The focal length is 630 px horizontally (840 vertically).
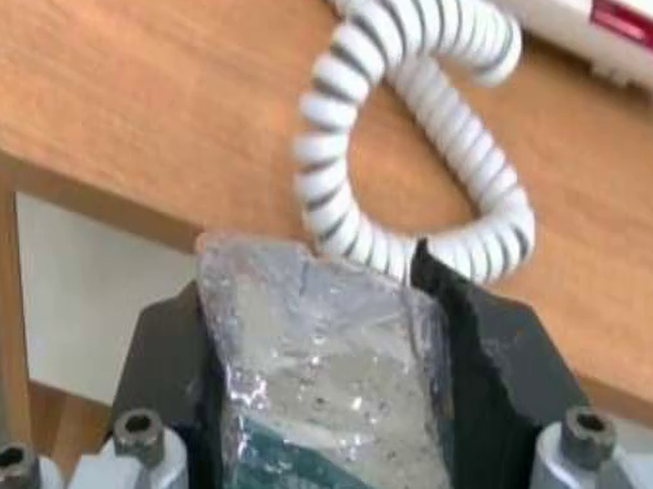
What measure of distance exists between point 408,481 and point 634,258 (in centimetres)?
16.5

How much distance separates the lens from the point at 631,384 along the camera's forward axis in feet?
0.683

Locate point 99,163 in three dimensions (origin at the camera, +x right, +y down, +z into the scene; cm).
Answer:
(-6.2, -1.6, 16.7)

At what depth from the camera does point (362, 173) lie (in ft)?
0.664

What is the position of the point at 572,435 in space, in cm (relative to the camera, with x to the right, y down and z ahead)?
(3.3, 2.0, 8.7)

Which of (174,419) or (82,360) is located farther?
(82,360)

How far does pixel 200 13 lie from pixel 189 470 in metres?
0.142

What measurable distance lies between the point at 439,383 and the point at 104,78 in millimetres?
120

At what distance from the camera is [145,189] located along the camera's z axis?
0.558ft

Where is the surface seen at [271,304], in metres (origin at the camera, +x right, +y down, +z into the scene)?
(-0.010, 0.008, 0.109)

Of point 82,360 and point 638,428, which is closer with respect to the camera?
point 638,428

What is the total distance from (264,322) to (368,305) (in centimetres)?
1.9

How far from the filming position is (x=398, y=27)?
15.8 centimetres

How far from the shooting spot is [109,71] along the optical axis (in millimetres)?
181

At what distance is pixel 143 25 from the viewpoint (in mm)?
193

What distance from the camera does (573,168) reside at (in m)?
0.239

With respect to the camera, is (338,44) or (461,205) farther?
(461,205)

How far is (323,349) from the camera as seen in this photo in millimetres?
106

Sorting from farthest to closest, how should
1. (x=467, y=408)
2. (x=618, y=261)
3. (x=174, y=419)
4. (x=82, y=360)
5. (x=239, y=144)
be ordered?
(x=82, y=360) → (x=618, y=261) → (x=239, y=144) → (x=467, y=408) → (x=174, y=419)

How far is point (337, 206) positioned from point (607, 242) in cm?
11.6

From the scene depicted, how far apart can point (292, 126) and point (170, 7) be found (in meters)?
0.048

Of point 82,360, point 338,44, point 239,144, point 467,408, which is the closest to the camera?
point 467,408

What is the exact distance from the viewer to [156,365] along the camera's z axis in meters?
0.097
